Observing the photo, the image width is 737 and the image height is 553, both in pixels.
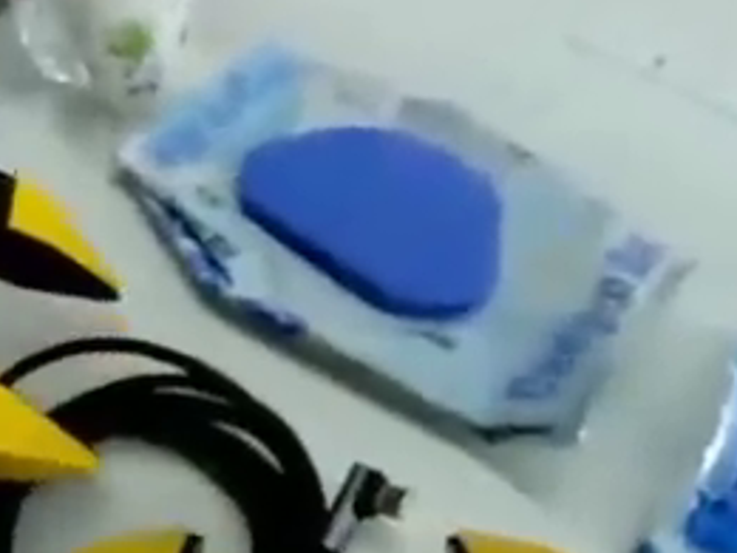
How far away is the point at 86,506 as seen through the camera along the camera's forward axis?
5.78 inches

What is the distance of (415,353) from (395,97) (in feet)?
0.45

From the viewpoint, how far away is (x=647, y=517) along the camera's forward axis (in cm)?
14.5

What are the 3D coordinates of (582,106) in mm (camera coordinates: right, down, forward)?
(112, -87, 290)

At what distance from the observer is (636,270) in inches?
7.22

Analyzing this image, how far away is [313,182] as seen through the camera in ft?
0.73

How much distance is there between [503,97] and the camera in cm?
29.4

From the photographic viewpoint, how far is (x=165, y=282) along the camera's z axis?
8.16 inches

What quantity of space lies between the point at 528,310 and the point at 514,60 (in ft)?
0.65

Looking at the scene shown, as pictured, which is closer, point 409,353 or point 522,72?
point 409,353

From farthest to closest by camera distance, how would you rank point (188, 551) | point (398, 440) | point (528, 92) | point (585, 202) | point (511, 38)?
point (511, 38), point (528, 92), point (585, 202), point (398, 440), point (188, 551)

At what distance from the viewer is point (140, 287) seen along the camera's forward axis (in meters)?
0.20

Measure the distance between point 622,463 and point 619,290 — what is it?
0.05 metres

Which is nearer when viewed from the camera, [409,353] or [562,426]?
[562,426]

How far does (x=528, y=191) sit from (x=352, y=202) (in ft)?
0.22

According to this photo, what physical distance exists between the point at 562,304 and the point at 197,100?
178mm

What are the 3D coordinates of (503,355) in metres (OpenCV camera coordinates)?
(0.040, 0.023, 0.172)

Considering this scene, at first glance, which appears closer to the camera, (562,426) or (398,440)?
(562,426)

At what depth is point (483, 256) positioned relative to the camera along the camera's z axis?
0.20 m

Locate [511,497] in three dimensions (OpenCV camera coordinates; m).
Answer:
(0.039, 0.059, 0.151)

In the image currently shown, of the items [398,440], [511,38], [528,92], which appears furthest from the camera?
[511,38]

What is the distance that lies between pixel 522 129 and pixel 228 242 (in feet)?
0.50

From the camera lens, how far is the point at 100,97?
280 millimetres
